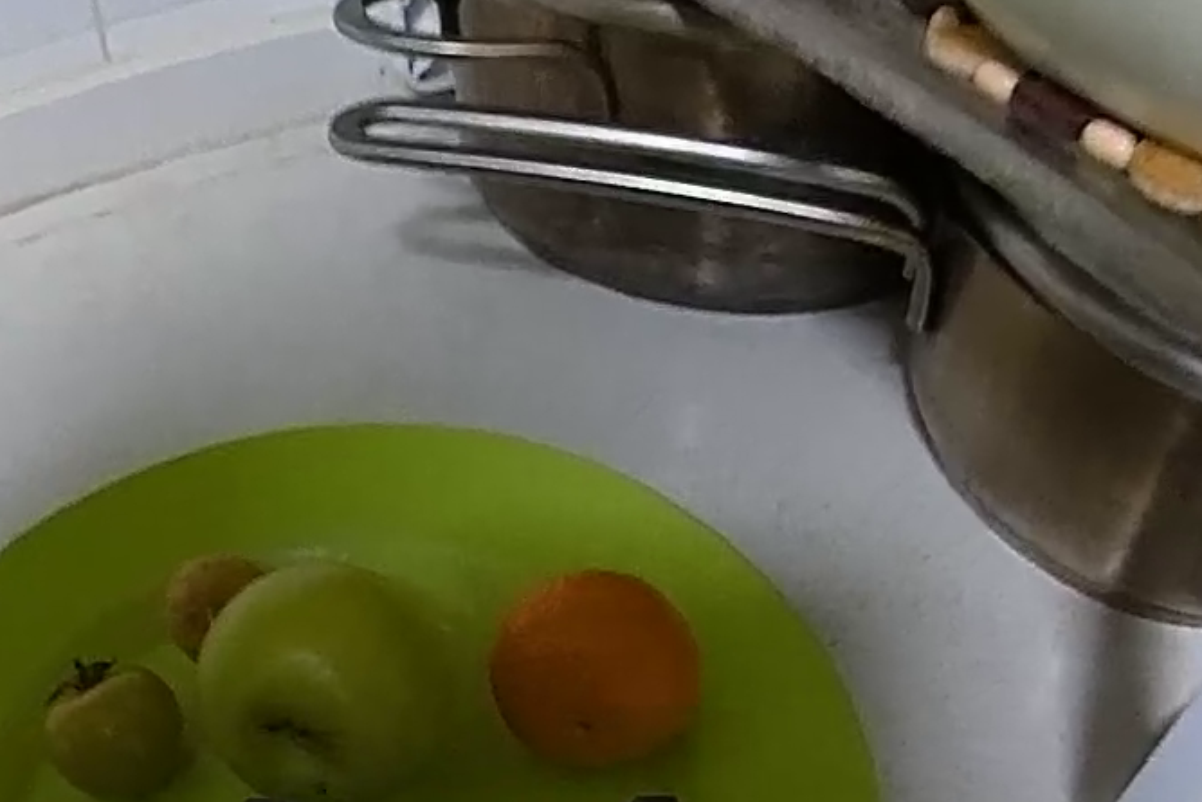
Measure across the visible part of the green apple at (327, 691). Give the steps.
True size ~ 4.9 cm
Edges: (215, 619), (434, 760)
Apparent size = sqrt((434 - 215)**2 + (760 - 619)**2) = 260 px
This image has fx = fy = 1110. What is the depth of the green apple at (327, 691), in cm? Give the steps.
Depth = focal length * true size / apparent size = 1110 * 4.9 / 260 = 20.9 cm
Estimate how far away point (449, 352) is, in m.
0.339
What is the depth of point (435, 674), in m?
0.207
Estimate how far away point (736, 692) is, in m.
0.227
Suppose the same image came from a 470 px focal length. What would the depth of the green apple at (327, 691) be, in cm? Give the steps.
Depth = focal length * true size / apparent size = 470 * 4.9 / 260 = 8.9 cm
